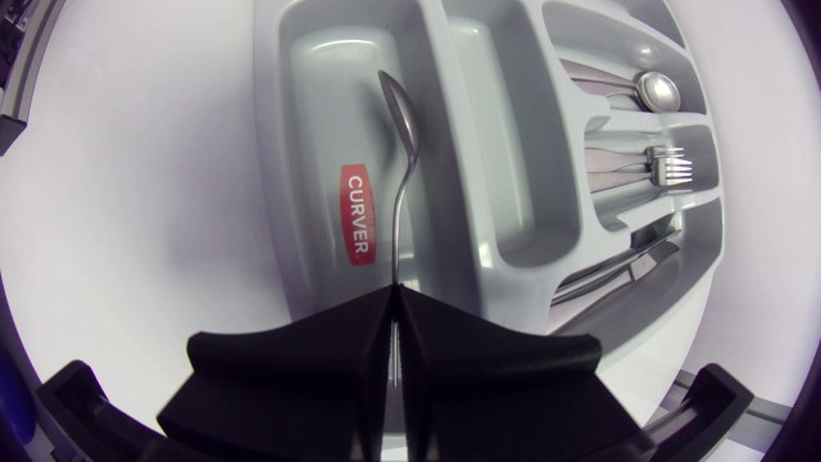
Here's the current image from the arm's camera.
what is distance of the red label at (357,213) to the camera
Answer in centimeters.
12.6
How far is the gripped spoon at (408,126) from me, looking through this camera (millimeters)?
110
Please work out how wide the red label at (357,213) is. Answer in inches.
0.6
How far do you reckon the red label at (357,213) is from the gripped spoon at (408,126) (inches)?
1.7
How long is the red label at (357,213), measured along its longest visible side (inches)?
1.7
